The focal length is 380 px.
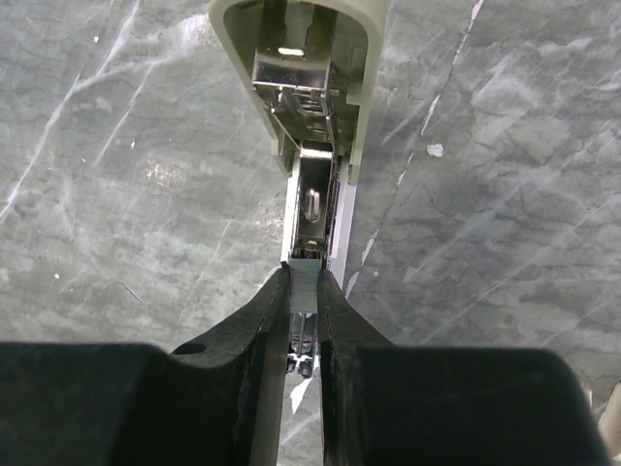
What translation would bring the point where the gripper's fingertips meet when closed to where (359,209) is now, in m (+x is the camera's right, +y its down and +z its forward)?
(0.024, -0.028, 0.025)

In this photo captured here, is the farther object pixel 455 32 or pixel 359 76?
pixel 455 32

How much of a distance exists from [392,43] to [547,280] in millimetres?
122

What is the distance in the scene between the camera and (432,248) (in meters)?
0.173

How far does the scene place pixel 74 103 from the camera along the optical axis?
0.186m

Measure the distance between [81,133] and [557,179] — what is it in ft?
0.729

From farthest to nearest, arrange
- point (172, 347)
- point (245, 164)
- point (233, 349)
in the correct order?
point (172, 347) > point (245, 164) > point (233, 349)

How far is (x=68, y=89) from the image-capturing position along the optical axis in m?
0.185

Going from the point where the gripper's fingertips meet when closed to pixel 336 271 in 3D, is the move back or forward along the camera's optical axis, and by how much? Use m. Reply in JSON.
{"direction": "forward", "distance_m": 0.032}

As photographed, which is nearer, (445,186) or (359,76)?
(359,76)

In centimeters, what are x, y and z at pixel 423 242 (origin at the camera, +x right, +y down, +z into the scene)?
(4.8, 0.5, 17.3)

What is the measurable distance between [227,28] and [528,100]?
13.6cm

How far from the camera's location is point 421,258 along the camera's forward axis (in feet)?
0.572

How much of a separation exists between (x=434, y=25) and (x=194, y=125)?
113 millimetres

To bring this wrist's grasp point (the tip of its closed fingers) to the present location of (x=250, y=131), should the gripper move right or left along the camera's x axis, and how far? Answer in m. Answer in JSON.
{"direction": "left", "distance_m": 0.025}

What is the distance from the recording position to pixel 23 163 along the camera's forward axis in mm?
198

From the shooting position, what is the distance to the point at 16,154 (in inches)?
7.79

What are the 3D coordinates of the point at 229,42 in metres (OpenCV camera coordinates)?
(-0.016, -0.033, 0.067)

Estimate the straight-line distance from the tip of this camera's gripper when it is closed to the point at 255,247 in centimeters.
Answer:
4.6

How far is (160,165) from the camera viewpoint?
18.6 cm

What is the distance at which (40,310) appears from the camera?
21.7 centimetres

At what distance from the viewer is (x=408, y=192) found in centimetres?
16.9

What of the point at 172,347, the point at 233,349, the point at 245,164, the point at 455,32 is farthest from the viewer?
the point at 172,347

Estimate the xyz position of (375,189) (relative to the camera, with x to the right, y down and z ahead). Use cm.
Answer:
(2.6, -1.8, 17.1)

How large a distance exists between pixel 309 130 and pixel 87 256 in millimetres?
163
